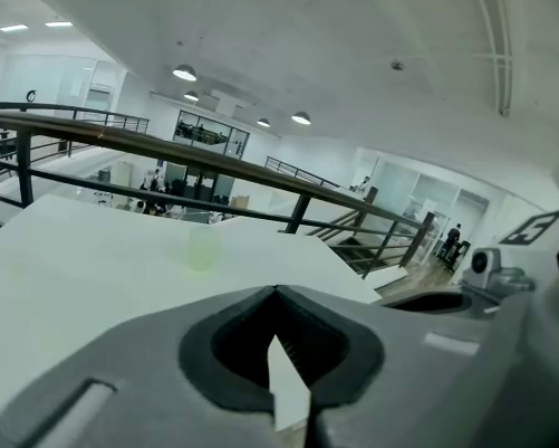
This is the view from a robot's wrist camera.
- What distance separates the faint cup located at (x=203, y=248) from the camera?
- roughly 39.1cm
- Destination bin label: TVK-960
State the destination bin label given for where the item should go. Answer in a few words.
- TVK-960
- The point at (x=152, y=267) and the faint cup located at (x=203, y=248): distance?
- roughly 13.6cm
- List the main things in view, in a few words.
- Gripper, white table, pale cup, railing, ceiling lamps, people
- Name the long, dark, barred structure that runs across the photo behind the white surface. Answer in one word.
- Railing
- Could you check which is nearer to the camera, the point at (x=179, y=260) or the point at (x=430, y=219)?
- the point at (x=179, y=260)
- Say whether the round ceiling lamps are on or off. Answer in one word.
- On
